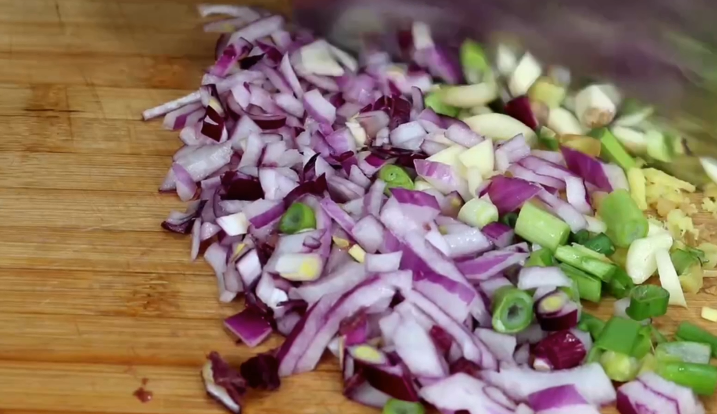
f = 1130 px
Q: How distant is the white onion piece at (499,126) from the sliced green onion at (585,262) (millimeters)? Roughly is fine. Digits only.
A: 62
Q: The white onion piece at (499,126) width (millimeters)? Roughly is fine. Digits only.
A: 8
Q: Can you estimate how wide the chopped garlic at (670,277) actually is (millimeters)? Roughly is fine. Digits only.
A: 5
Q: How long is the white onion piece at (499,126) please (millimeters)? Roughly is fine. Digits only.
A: 22
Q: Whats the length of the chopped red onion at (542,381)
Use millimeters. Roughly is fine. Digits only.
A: 32
